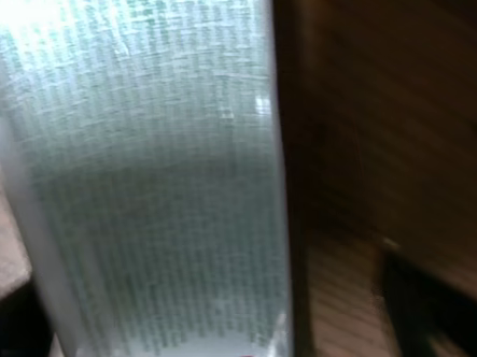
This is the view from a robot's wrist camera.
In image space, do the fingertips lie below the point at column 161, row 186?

yes

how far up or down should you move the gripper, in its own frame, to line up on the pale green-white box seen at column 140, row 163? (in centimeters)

up 3.8 centimeters

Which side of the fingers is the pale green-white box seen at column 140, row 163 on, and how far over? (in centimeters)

left 1.6 centimeters

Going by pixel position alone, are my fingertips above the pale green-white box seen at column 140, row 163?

no

